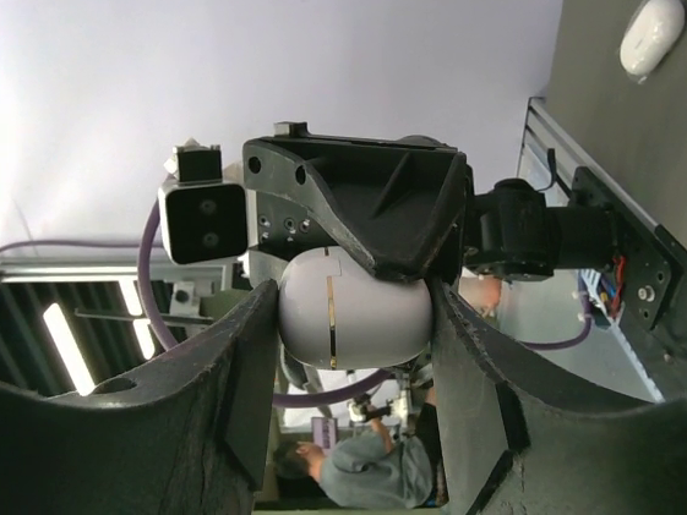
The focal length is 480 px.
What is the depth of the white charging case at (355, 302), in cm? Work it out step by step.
Real span ≈ 2.9 cm
Edge pixels: (355, 262), (355, 368)
Span in the image = 368 − 262 = 106 px
Depth = focal length × real span / span in the image = 480 × 2.9 / 106 = 13.1 cm
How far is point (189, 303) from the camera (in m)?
0.85
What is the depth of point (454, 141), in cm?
74.5
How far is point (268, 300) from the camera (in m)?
0.13
